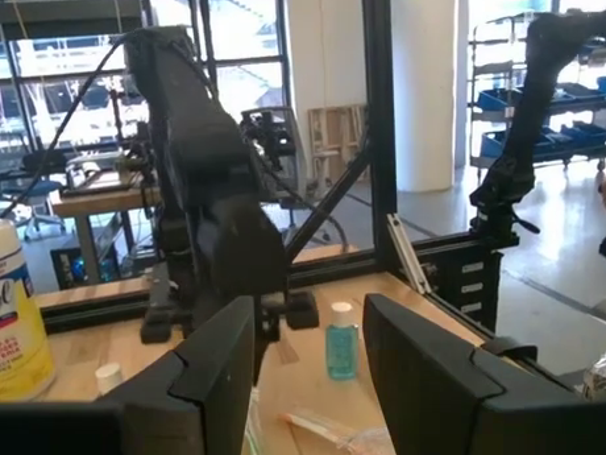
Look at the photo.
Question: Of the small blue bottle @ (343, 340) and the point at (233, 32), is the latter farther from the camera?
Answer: Yep.

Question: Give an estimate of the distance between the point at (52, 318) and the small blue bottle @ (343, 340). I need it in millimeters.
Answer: Roughly 487 mm.

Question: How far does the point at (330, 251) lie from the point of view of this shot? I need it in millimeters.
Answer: Roughly 881 mm.

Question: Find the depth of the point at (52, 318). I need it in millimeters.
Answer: Roughly 660 mm.

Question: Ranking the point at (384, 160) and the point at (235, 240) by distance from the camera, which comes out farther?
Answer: The point at (384, 160).

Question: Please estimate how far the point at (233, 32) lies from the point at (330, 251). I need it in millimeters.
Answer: Roughly 4322 mm.

